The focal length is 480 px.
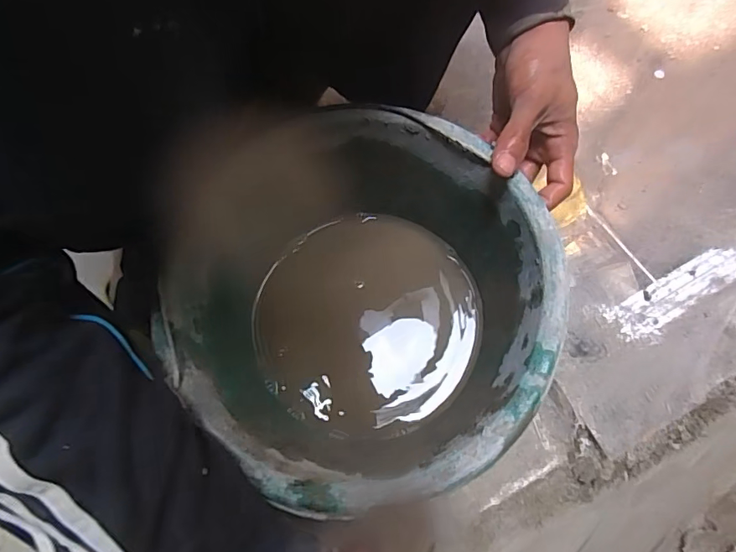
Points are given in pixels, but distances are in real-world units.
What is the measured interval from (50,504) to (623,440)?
397 mm

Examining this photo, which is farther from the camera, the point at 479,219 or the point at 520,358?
the point at 479,219

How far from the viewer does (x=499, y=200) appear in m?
0.339

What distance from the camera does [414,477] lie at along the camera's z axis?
26.9 centimetres

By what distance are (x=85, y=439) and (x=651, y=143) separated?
54.9cm

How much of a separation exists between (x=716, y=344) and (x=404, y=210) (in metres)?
0.306

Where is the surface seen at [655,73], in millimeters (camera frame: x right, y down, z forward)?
(325, -229, 510)

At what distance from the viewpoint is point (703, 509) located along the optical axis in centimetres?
35.1

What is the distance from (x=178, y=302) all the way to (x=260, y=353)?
0.099 metres

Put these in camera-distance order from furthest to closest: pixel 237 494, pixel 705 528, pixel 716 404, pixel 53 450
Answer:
pixel 716 404 → pixel 705 528 → pixel 237 494 → pixel 53 450

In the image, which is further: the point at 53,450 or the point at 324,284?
the point at 324,284

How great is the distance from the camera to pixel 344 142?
1.263 ft

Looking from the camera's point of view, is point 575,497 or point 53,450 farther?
point 575,497

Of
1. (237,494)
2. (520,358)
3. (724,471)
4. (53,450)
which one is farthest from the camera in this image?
(724,471)

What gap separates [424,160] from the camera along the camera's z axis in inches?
14.58

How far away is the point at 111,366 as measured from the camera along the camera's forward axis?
0.242 m

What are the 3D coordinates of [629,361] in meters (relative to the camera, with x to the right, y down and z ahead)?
(0.228, 0.074, 0.412)

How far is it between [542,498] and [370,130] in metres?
0.334

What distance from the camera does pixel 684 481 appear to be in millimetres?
383

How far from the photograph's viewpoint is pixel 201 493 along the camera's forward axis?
242 mm

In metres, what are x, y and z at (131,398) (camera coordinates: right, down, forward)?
(-0.116, 0.059, 0.242)

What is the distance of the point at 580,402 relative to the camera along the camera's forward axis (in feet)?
1.332

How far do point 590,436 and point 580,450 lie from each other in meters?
0.015
